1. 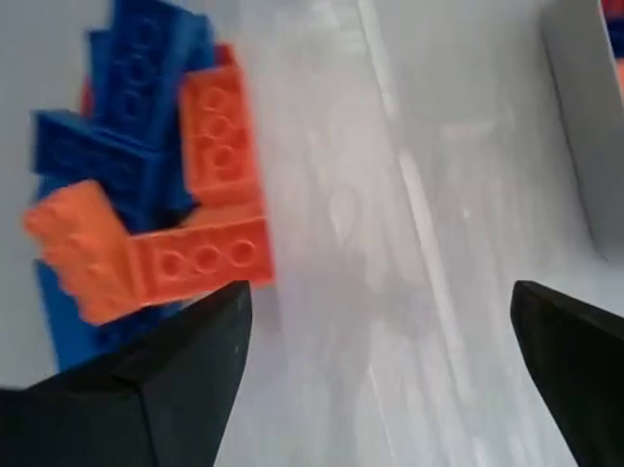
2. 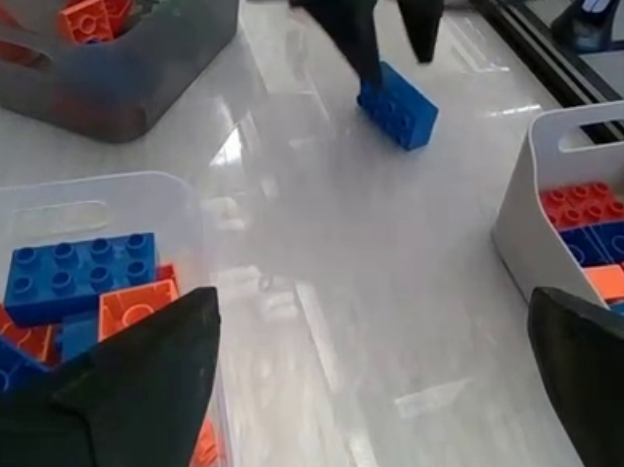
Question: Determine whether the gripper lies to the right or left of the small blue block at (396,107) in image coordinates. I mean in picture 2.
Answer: Left

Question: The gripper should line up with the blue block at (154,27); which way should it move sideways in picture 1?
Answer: Left

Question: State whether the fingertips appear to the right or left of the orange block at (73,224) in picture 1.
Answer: Right

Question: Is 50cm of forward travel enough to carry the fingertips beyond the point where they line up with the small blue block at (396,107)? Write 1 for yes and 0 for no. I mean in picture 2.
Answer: 1

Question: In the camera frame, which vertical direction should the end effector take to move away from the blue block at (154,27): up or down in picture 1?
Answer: Down

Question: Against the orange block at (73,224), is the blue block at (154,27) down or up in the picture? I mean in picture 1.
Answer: Up

